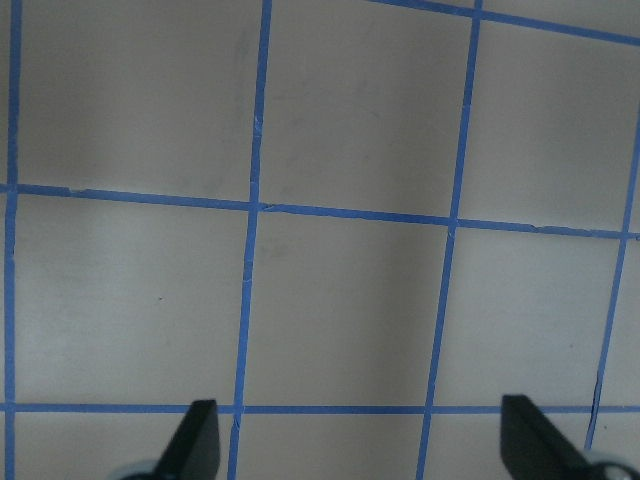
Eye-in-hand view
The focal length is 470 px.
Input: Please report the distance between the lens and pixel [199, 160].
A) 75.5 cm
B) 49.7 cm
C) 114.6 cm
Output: B
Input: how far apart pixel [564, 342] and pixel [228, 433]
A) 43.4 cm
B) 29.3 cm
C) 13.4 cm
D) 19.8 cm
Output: A
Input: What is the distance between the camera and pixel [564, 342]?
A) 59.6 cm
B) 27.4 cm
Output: A
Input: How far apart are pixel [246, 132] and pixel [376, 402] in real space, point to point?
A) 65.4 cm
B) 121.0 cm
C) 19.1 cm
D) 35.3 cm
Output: D
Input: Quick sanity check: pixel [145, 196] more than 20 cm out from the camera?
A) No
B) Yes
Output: B
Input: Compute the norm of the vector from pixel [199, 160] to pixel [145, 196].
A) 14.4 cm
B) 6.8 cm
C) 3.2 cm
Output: B
